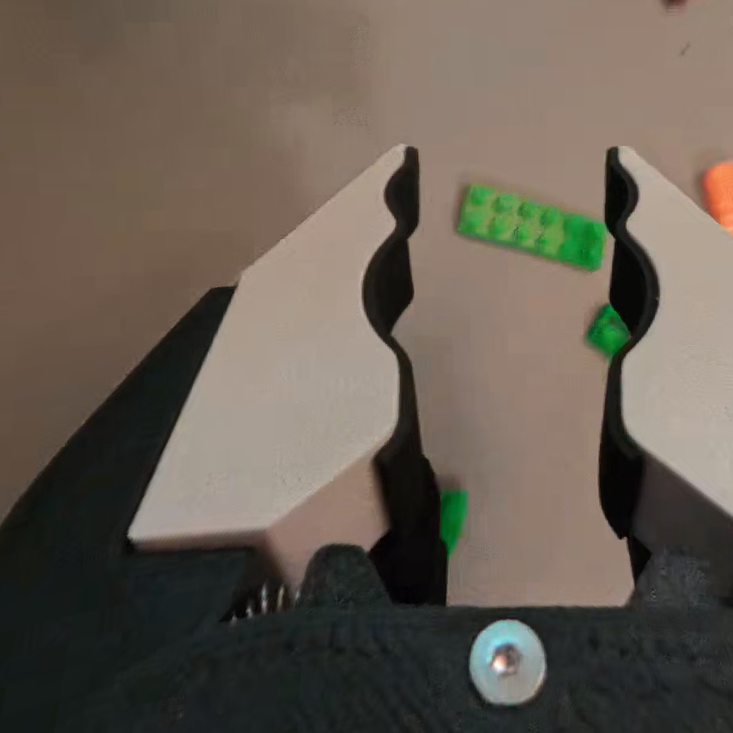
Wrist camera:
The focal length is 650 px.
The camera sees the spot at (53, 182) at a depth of 19.0 cm.
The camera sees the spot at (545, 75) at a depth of 20.3 cm.
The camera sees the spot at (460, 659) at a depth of 5.7 cm.
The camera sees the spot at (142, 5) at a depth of 19.3 cm.
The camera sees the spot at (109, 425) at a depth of 8.5 cm.
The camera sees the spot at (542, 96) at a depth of 20.2 cm.
